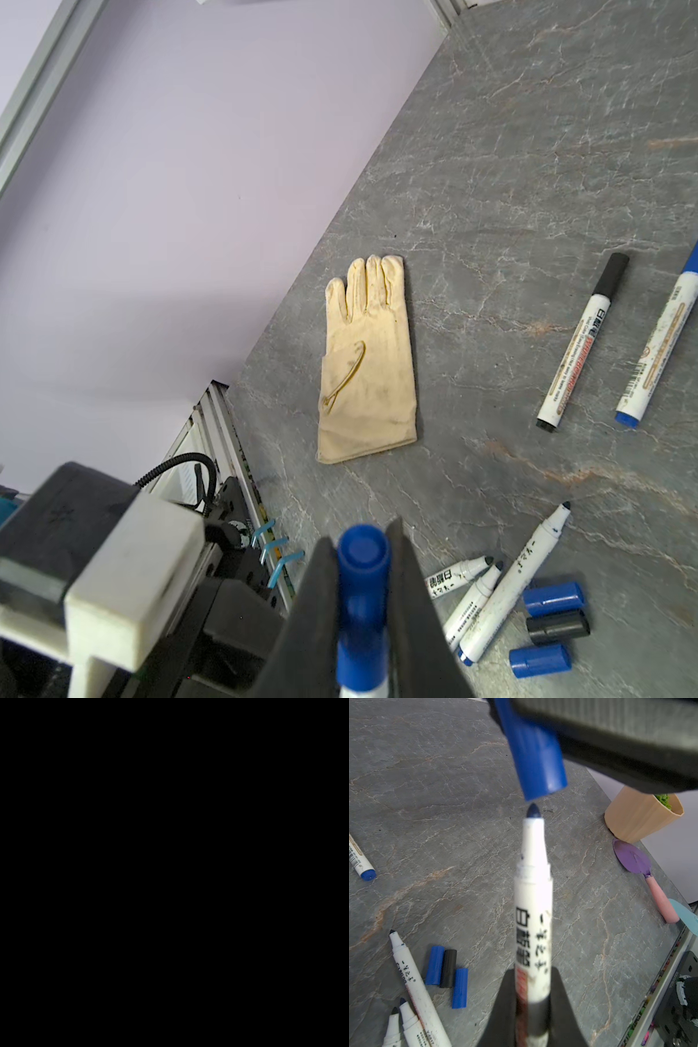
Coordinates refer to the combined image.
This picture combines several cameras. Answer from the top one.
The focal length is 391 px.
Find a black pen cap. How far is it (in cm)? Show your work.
Position in the image: (557, 627)
Edges: (528, 633), (588, 622)
Size in the image = √((588 - 528)² + (633 - 622)²) = 61 px
Physical size ≈ 3.6 cm
Distance = focal length · physical size / size in the image = 391 · 3.6 / 61 = 23.1 cm
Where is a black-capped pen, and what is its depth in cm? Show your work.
Position in the image: (583, 342)
Edges: (544, 427), (619, 253)
Size in the image = √((619 - 544)² + (427 - 253)²) = 189 px
Physical size ≈ 13.6 cm
Distance = focal length · physical size / size in the image = 391 · 13.6 / 189 = 28.1 cm
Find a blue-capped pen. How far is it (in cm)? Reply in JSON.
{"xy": [671, 326], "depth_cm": 25.3}
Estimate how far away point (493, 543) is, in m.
0.291
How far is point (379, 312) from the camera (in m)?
0.460
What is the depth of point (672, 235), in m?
0.285
